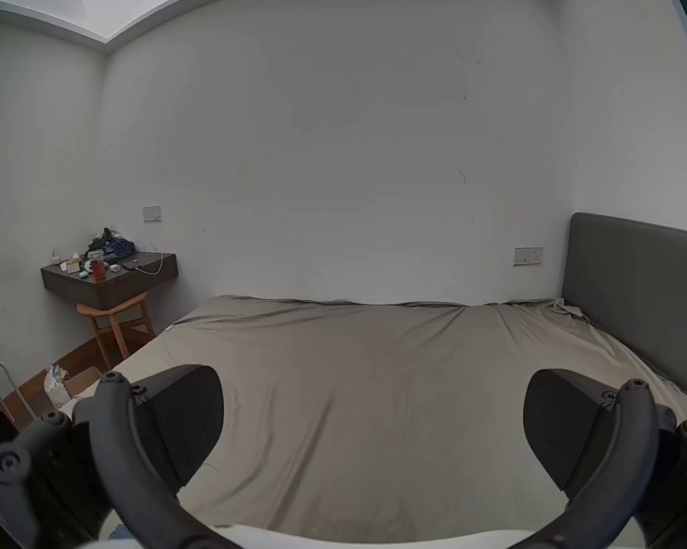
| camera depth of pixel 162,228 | 143.1 cm |
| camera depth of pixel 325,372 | 85.5 cm |
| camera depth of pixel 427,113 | 105.1 cm |
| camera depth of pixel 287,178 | 123.7 cm |
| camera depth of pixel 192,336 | 104.8 cm |
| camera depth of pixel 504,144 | 103.5 cm |
